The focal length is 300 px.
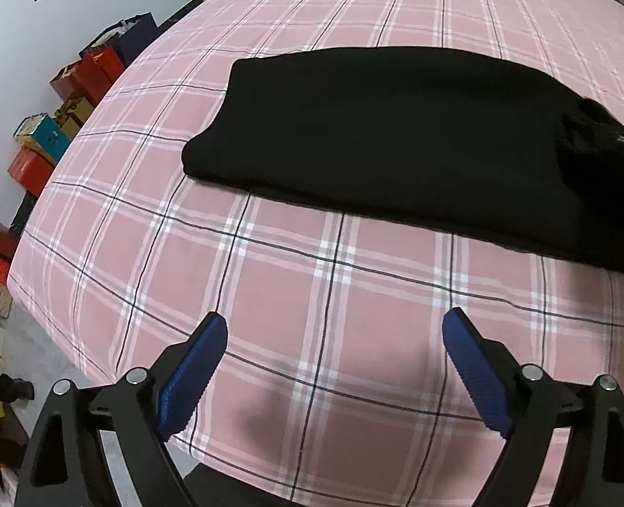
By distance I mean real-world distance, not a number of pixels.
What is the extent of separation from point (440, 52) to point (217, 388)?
1.189 feet

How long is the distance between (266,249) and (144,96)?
0.324m

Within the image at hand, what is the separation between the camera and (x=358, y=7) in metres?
0.357

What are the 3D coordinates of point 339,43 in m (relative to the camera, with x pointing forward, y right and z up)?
(0.319, 0.032, 0.268)

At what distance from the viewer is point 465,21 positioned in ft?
1.025

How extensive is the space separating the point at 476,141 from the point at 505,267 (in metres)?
0.109

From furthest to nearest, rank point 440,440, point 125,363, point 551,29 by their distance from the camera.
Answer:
point 551,29 > point 125,363 > point 440,440

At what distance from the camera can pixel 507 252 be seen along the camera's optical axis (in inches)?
7.50

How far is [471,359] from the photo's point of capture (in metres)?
0.086

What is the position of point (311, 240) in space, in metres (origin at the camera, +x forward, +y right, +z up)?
(0.222, -0.001, 0.010)

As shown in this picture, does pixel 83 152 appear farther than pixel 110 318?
Yes

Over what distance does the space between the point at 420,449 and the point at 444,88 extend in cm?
30.1

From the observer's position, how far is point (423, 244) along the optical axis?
0.206 meters

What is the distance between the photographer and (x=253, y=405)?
18.7cm

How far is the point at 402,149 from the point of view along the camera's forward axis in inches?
8.82

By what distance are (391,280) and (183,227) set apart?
0.176 m

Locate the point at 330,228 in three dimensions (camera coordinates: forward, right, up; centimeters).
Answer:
(22.4, 1.3, 1.9)

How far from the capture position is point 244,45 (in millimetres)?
350

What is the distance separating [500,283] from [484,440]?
0.371 ft

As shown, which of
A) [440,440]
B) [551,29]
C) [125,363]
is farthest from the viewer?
[551,29]

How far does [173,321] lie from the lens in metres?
0.219

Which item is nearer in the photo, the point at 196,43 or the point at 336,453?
the point at 336,453

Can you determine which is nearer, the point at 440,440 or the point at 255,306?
the point at 440,440
